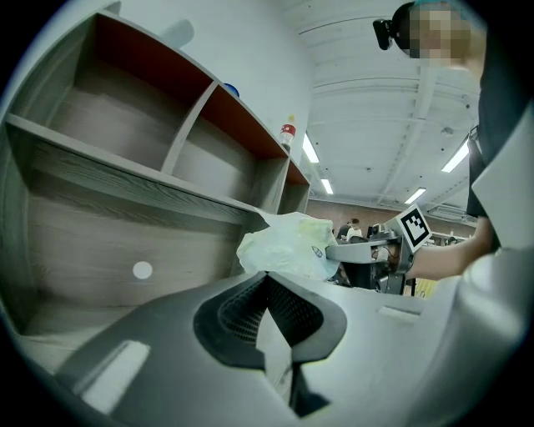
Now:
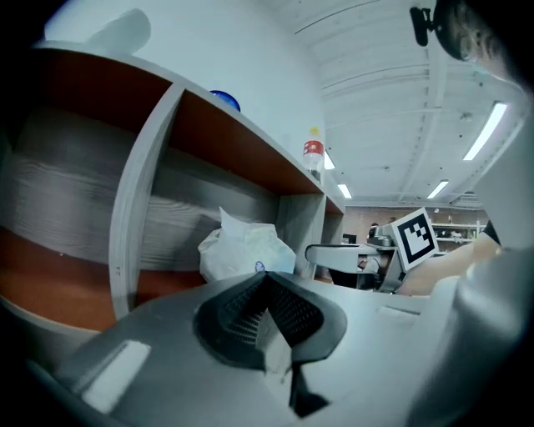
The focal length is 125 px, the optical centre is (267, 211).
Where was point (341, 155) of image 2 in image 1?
[327, 151]
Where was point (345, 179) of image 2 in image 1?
[328, 175]
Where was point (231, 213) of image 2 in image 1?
[224, 161]
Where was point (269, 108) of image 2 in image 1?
[260, 97]
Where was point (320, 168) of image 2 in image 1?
[292, 145]
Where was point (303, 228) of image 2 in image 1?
[272, 179]
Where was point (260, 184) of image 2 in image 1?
[245, 147]
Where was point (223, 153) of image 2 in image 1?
[226, 119]
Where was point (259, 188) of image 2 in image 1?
[244, 150]
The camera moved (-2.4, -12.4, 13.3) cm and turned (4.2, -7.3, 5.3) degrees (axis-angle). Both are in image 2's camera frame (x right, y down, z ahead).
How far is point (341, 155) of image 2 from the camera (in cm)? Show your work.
Match in image 1: (327, 151)
Lens distortion: too large to triangulate
Depth ~ 241.6 cm
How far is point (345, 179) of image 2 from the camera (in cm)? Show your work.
Match in image 1: (328, 175)
Lens distortion: too large to triangulate
Depth ~ 336.2 cm
